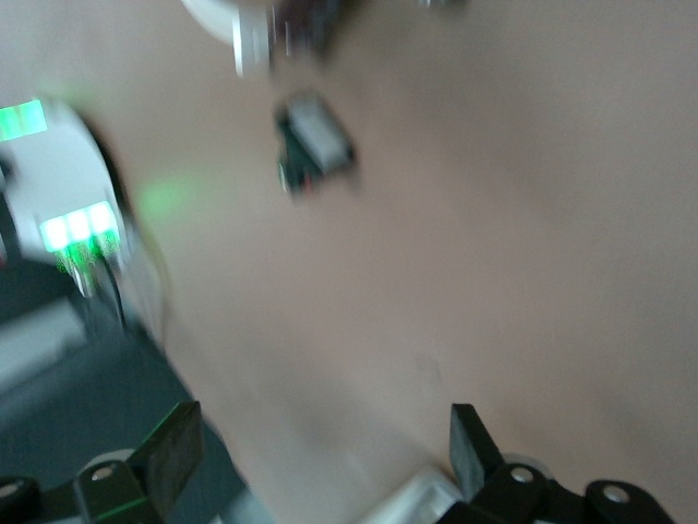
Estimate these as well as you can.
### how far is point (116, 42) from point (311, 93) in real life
9.7 in

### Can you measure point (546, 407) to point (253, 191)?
10.9 in

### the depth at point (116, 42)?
15.5 in

